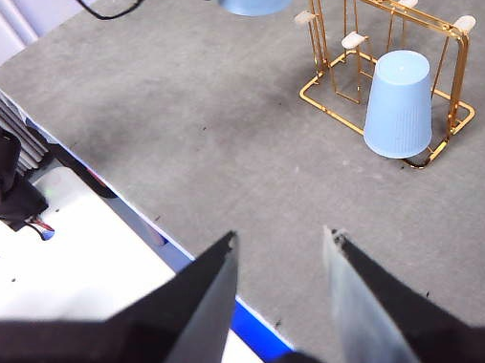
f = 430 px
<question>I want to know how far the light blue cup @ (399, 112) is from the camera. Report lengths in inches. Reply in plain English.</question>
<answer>Around 18.2 inches.</answer>
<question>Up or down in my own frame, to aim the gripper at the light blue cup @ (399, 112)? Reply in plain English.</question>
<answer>It's down.</answer>
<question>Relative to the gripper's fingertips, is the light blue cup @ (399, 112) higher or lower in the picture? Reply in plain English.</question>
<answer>The light blue cup @ (399, 112) is higher in the picture.</answer>
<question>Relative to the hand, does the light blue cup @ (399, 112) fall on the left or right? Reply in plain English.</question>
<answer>Right!</answer>
